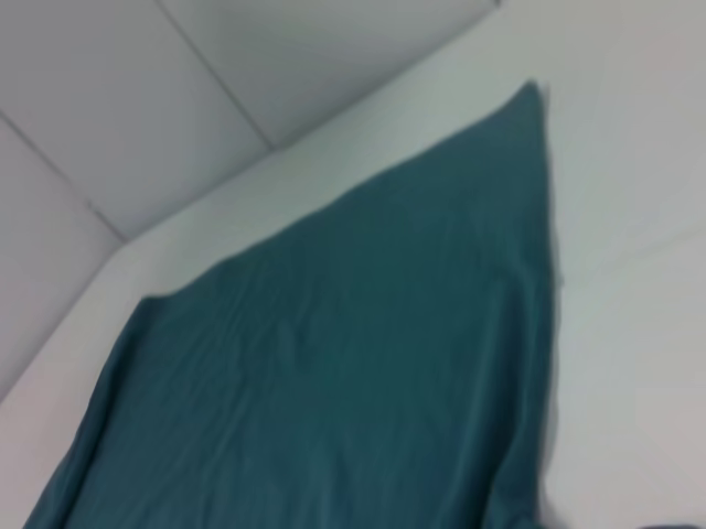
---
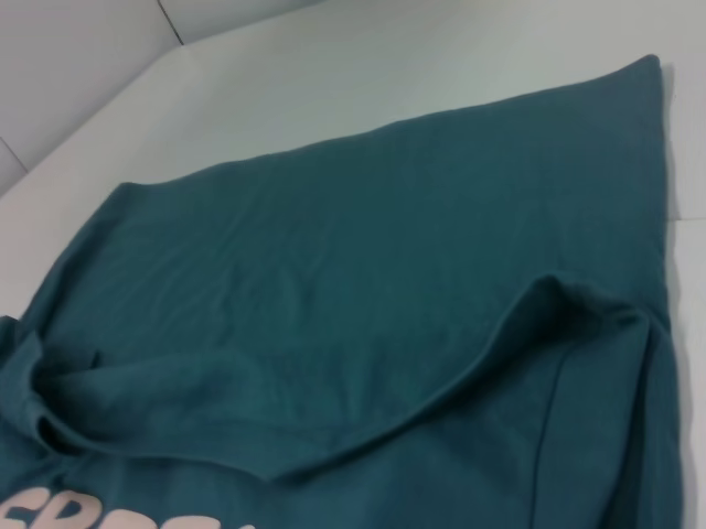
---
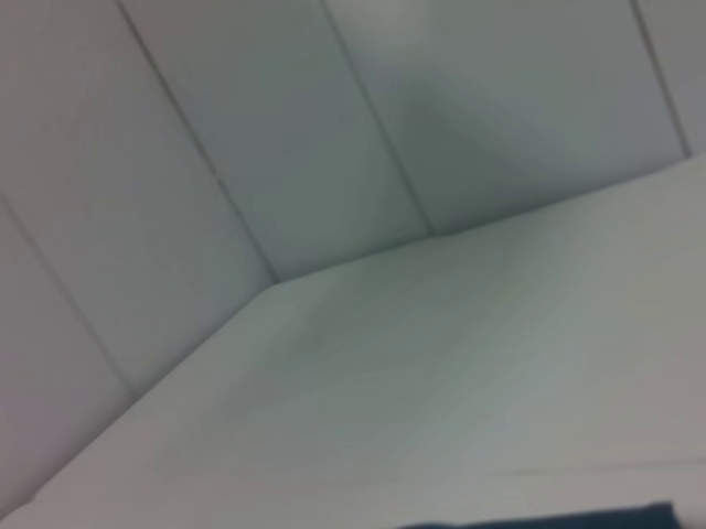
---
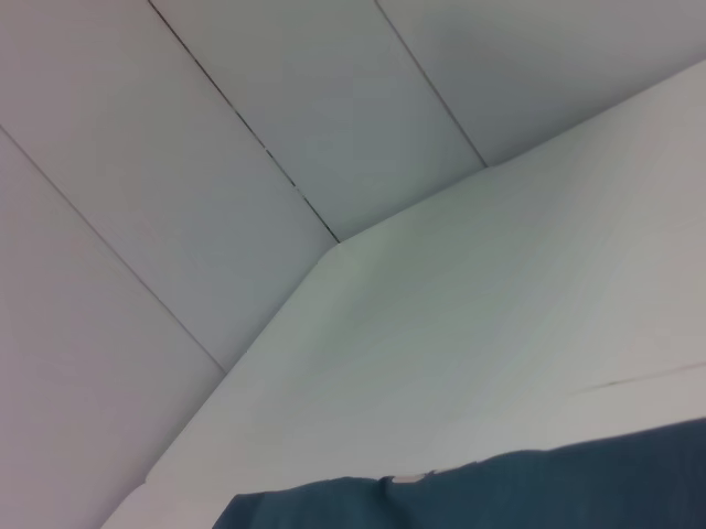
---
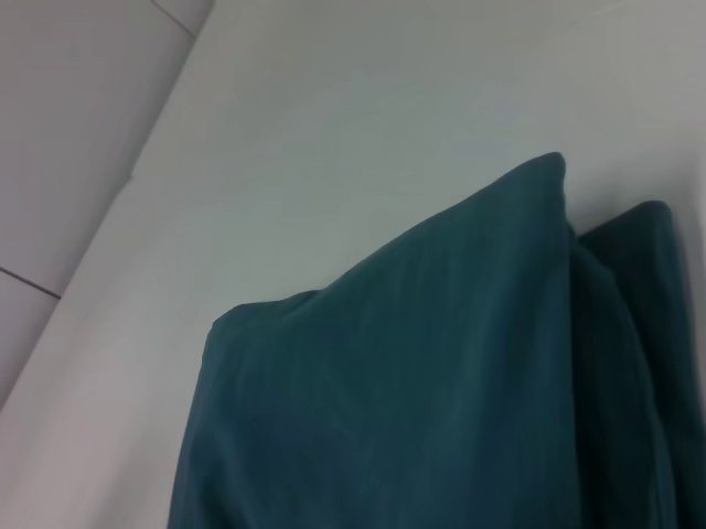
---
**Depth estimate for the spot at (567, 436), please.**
In this image, the depth of the spot at (567, 436) is roughly 22.0 cm.

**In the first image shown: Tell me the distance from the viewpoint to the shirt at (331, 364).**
The image puts the shirt at (331, 364) at a depth of 47.3 cm.

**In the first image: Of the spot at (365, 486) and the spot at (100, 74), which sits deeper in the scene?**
Comparing the spot at (365, 486) with the spot at (100, 74), the object at greater depth is the spot at (100, 74).

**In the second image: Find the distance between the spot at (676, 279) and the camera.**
The spot at (676, 279) appears at a camera distance of 33.0 cm.

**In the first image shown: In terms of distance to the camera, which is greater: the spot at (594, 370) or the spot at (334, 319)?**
Between the spot at (334, 319) and the spot at (594, 370), the one that lies farther from the camera is the spot at (334, 319).

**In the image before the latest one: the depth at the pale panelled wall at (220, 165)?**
From the lens, the pale panelled wall at (220, 165) is about 119.9 cm away.

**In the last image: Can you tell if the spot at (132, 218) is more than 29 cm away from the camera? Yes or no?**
Yes.

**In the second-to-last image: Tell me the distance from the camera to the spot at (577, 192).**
The spot at (577, 192) lies at roughly 76.3 cm from the camera.

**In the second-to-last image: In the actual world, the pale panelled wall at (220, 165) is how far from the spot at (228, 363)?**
From the pale panelled wall at (220, 165) to the spot at (228, 363) it is 35.6 cm.

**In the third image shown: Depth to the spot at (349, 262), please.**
The spot at (349, 262) appears at a camera distance of 120.5 cm.

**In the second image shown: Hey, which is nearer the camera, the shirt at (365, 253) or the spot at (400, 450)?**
Out of the shirt at (365, 253) and the spot at (400, 450), closest to the camera is the spot at (400, 450).

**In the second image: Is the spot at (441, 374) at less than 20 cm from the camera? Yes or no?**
No.

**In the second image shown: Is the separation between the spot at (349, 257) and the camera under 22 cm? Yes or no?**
No.

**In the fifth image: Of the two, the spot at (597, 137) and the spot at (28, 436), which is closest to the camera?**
When the spot at (597, 137) and the spot at (28, 436) are compared by distance to the camera, the closer is the spot at (597, 137).

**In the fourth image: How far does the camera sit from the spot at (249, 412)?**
The spot at (249, 412) lies at roughly 86.9 cm from the camera.

